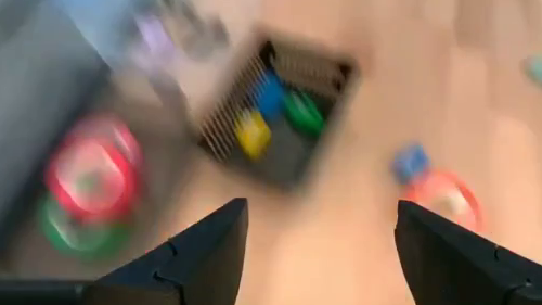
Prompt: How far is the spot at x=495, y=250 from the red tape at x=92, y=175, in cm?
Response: Roughly 30 centimeters

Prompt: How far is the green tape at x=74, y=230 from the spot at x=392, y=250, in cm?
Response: Roughly 28 centimeters

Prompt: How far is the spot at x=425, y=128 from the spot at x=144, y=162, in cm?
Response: Roughly 30 centimeters

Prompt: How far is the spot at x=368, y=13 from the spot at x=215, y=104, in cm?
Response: Roughly 26 centimeters

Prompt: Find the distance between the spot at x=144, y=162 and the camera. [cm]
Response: Roughly 36 centimeters

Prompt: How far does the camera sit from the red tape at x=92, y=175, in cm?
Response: Roughly 30 centimeters

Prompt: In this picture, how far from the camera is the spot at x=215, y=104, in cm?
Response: Roughly 33 centimeters

